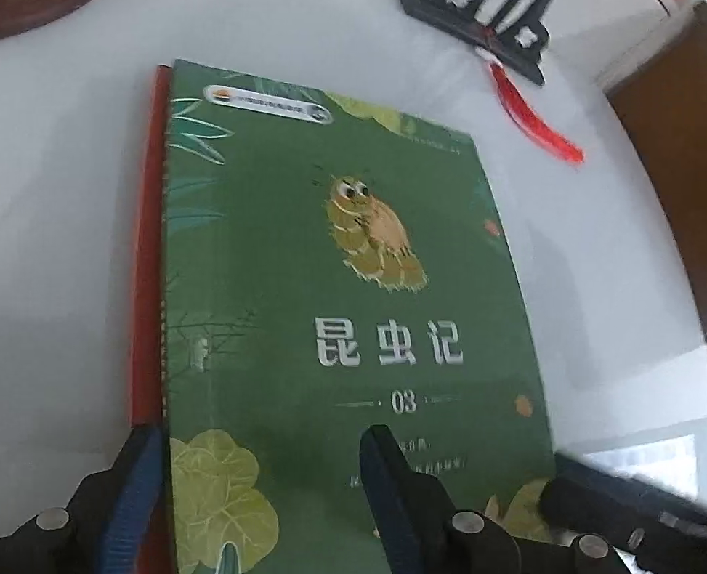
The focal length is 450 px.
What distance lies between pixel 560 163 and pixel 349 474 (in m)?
0.30

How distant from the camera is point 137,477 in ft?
0.27

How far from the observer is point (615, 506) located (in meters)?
0.13

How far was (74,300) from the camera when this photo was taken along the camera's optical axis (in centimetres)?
12.2

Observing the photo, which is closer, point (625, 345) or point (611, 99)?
point (625, 345)

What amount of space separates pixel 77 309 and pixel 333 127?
5.11 inches

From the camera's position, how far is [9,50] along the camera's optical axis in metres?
0.14

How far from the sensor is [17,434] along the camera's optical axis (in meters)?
0.10

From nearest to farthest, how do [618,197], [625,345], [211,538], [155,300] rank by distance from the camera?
1. [211,538]
2. [155,300]
3. [625,345]
4. [618,197]

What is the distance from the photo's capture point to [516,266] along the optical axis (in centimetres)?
23.8

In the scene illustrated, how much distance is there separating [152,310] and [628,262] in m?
0.37

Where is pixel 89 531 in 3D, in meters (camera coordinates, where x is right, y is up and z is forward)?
(-0.046, -0.045, 0.062)

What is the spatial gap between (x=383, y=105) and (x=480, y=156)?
0.232 ft

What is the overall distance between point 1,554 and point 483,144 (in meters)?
0.30

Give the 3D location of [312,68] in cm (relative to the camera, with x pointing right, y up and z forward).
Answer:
(-1.7, 11.7, 22.0)

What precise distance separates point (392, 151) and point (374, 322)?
3.43 inches

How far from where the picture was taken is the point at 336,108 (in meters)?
0.20

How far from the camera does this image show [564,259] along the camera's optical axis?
0.890 ft

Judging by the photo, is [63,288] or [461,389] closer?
[63,288]

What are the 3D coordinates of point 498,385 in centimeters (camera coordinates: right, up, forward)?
(6.2, -4.0, 17.9)

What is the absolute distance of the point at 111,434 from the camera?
0.371 feet

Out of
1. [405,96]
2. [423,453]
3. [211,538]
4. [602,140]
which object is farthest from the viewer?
[602,140]

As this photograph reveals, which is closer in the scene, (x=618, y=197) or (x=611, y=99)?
(x=618, y=197)
